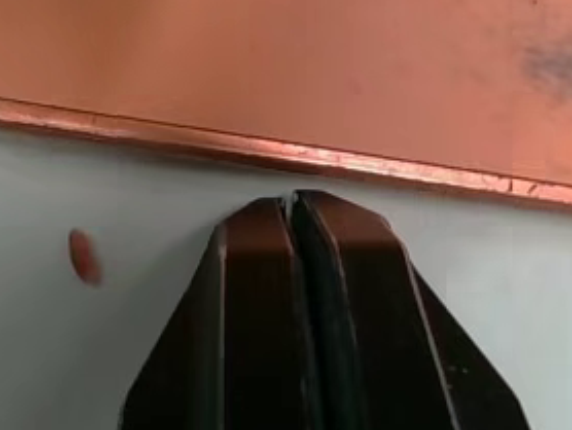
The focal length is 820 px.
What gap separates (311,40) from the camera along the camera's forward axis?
98mm

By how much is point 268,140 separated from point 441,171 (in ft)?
0.071

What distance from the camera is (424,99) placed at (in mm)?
100

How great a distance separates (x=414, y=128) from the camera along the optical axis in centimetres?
10.0

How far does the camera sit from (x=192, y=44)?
9.5 cm

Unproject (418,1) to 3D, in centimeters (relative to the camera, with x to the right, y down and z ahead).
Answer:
(1.6, -2.6, 10.0)

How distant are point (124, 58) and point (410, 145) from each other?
0.118ft

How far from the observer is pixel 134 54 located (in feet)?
0.310

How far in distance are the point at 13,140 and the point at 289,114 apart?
33 millimetres

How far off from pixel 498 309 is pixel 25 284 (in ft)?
0.194

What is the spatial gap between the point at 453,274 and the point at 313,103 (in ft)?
0.093

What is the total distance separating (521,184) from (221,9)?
0.043 meters

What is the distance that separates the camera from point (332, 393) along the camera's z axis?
0.210 feet

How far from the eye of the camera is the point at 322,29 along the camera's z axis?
9.8 centimetres

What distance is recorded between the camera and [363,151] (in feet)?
0.326

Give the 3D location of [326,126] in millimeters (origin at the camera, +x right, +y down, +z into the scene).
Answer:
(5, -11, 98)

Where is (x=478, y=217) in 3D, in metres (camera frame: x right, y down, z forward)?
(0.024, 0.000, 0.105)

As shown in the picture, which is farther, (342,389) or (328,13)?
(328,13)

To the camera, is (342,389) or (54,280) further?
(54,280)

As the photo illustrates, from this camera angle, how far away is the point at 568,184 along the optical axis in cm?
10.4
